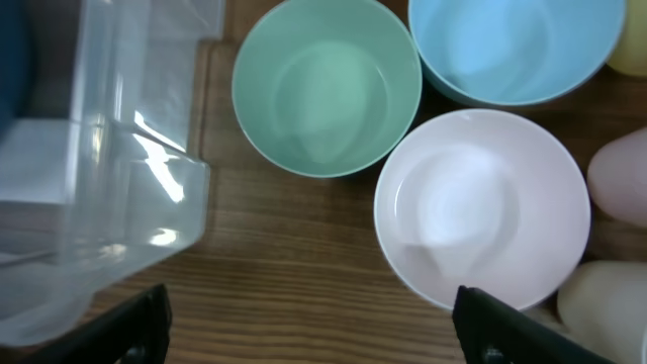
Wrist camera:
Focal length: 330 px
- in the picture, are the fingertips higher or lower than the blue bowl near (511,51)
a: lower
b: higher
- a
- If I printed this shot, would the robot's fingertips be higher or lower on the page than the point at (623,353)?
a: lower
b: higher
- b
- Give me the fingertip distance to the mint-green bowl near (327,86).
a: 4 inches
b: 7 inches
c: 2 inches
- b
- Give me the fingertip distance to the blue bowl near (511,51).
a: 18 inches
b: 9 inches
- b
